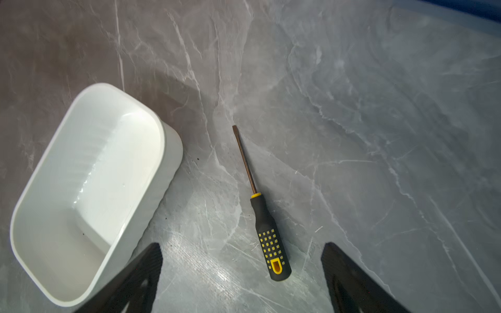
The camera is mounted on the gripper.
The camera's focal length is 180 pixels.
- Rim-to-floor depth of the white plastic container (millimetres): 62mm
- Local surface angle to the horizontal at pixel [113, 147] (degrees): 3°
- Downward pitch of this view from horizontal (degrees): 78°
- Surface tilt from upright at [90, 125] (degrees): 9°
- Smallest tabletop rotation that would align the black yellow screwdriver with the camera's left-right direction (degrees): 70°
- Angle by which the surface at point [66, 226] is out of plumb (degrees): 27°
